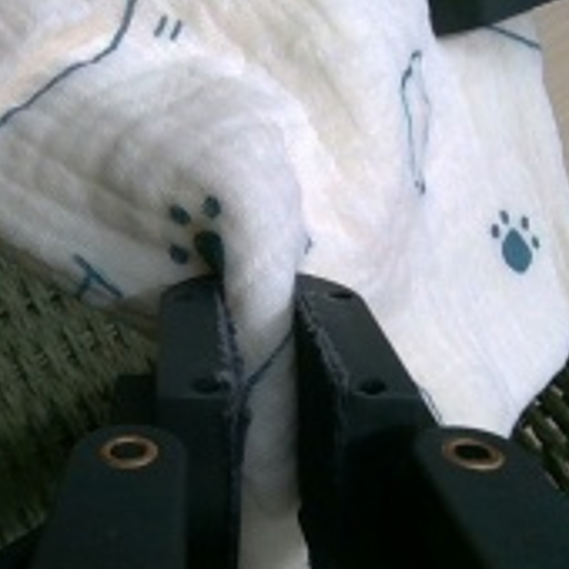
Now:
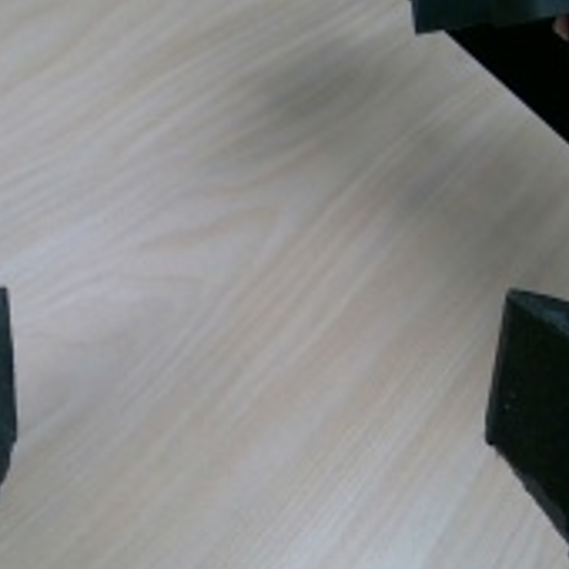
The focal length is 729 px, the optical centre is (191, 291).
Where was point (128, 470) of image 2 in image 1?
hidden
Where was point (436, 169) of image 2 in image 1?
out of view
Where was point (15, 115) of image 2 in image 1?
hidden
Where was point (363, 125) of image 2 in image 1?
out of view
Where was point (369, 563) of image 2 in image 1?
out of view
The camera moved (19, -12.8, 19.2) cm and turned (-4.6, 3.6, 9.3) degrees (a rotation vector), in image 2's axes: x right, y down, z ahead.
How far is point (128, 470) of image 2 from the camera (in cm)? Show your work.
Same point in image 1: hidden, so can't triangulate
Estimated depth ≈ 22.9 cm
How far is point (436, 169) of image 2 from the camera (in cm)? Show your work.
Same point in image 1: out of view, so can't triangulate
Estimated depth ≈ 36.6 cm
